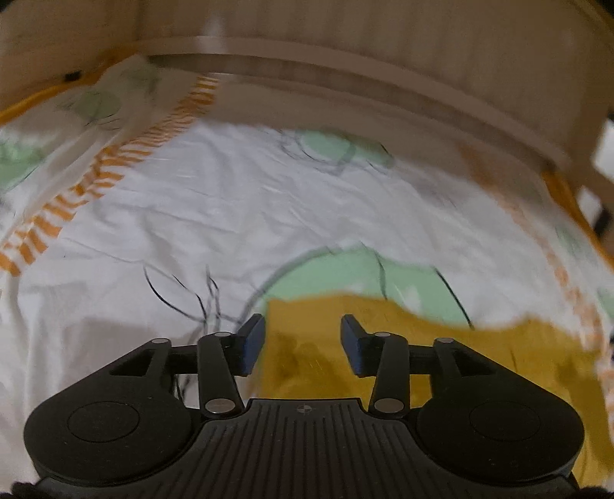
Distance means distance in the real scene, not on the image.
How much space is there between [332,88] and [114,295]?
89.2cm

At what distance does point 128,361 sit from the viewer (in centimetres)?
7.7

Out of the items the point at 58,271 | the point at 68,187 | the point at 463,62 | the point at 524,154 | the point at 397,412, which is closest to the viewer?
the point at 397,412

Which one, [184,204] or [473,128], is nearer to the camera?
[184,204]

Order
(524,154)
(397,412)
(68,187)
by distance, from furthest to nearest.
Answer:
(524,154), (68,187), (397,412)

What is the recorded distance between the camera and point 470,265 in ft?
1.045

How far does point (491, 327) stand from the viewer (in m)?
0.251

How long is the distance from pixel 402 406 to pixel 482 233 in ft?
1.508

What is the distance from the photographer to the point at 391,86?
2.590ft

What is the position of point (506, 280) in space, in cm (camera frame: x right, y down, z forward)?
(27.1, 3.1, 30.9)

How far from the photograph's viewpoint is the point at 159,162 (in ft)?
1.300

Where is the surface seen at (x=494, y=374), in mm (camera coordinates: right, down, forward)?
(57, 35, 66)

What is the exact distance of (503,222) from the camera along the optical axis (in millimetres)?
459

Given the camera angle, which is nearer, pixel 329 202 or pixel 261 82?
pixel 329 202

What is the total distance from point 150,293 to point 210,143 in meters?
0.358

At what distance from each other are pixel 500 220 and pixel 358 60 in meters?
0.639

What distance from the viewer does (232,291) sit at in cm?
24.7

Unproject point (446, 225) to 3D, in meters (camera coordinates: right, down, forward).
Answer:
(0.218, -0.048, 0.394)

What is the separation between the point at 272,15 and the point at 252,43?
129 mm

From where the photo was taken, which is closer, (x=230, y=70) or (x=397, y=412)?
(x=397, y=412)

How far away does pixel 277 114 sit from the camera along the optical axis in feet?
2.253

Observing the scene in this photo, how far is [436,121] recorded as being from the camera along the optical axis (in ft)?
2.661

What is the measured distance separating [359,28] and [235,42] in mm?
400
